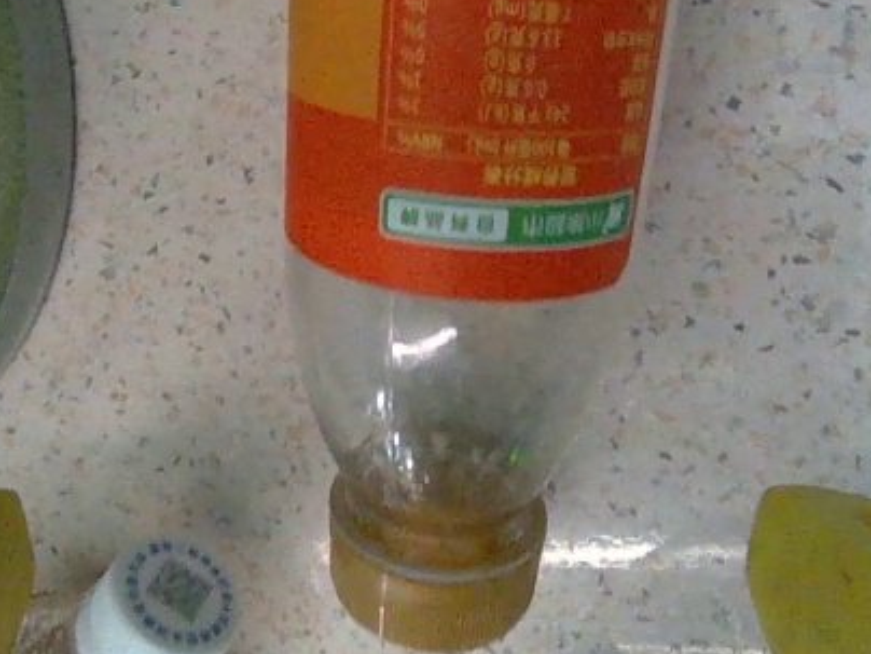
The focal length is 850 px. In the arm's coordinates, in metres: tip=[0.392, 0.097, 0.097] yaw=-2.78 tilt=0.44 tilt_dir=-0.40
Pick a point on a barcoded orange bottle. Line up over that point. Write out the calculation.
Barcoded orange bottle: at (468, 100)
Going straight down, the gripper lands at: (463, 408)
Offset right in the picture ~ 0.004 m
Offset up in the picture ~ 0.047 m
Picture right, in the arm's axes = (cos(yaw), sin(yaw)) = (cos(-2.78), sin(-2.78)) = (-0.935, -0.354)
Picture up, in the arm's axes = (-sin(yaw), cos(yaw)) = (0.354, -0.935)
Move = offset right * picture right + offset up * picture up = 0.004 * (-0.935, -0.354) + 0.047 * (0.354, -0.935) = (0.013, -0.045) m
Goal = tip + move = (0.392, 0.097) + (0.013, -0.045) = (0.405, 0.052) m
Length of the move = sqrt(0.013**2 + (-0.045)**2) = 0.047 m
Lined up before the move (within 0.02 m)? 0.047 >= 0.02, so no
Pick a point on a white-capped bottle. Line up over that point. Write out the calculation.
White-capped bottle: at (167, 618)
Going straight down, the gripper lands at: (463, 408)
Offset right in the picture ~ -0.062 m
Offset up in the picture ~ -0.054 m
Picture right, in the arm's axes = (cos(yaw), sin(yaw)) = (cos(-2.78), sin(-2.78)) = (-0.935, -0.354)
Picture up, in the arm's axes = (-sin(yaw), cos(yaw)) = (0.354, -0.935)
Move = offset right * picture right + offset up * picture up = -0.062 * (-0.935, -0.354) + (-0.054) * (0.354, -0.935) = (0.039, 0.072) m
Goal = tip + move = (0.392, 0.097) + (0.039, 0.072) = (0.431, 0.169) m
Length of the move = sqrt(0.039**2 + 0.072**2) = 0.082 m
Lined up before the move (within 0.02 m)? 0.082 >= 0.02, so no
